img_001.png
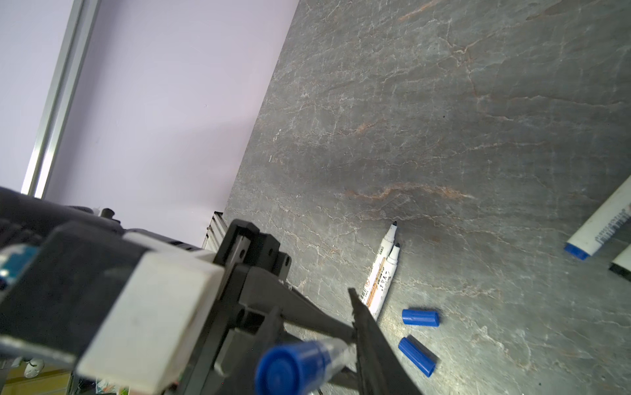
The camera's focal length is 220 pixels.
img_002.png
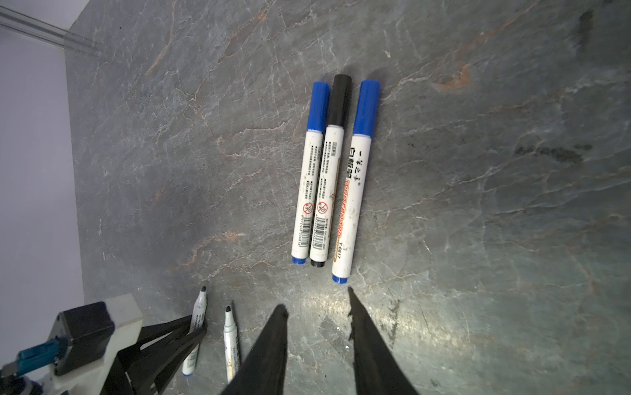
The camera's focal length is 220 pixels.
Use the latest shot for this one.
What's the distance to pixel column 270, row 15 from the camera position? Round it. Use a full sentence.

The camera's distance to pixel column 270, row 15 comes out to 0.20 m.

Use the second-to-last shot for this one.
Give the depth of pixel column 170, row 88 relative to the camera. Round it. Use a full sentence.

The z-distance from the camera to pixel column 170, row 88 is 0.56 m.

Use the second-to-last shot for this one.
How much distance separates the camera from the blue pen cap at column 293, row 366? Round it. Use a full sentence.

The picture puts the blue pen cap at column 293, row 366 at a depth of 0.07 m.

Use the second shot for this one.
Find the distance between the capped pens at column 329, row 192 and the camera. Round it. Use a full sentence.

The camera is separated from the capped pens at column 329, row 192 by 0.17 m.

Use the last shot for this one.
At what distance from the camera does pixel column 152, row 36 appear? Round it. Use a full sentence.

Seen from the camera, pixel column 152, row 36 lies at a depth of 0.31 m.

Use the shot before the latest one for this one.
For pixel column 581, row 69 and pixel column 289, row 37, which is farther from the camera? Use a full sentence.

Comparing how far pixel column 581, row 69 and pixel column 289, row 37 are from the camera, the farther is pixel column 289, row 37.

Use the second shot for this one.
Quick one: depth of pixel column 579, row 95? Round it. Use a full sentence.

The picture puts pixel column 579, row 95 at a depth of 0.11 m.

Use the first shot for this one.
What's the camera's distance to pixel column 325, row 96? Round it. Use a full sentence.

The camera is separated from pixel column 325, row 96 by 0.44 m.

